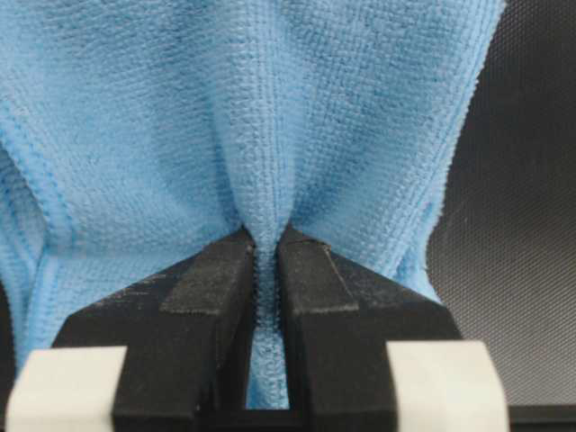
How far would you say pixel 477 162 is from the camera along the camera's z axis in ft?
0.54

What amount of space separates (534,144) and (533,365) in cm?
6.7

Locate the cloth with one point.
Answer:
(271,118)

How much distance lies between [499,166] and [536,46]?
3.4cm

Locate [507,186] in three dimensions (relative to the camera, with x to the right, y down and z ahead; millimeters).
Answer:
(66, -7, 165)

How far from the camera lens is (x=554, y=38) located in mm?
155

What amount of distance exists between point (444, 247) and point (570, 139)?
46 mm

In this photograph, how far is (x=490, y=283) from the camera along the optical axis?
0.17m

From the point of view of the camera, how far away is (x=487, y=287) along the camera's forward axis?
169 millimetres

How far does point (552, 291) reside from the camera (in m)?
0.17

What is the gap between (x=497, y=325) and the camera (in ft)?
0.56

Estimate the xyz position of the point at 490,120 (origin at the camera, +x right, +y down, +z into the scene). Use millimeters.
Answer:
(60, -26, 162)

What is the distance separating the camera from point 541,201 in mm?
166

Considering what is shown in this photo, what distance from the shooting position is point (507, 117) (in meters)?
0.16
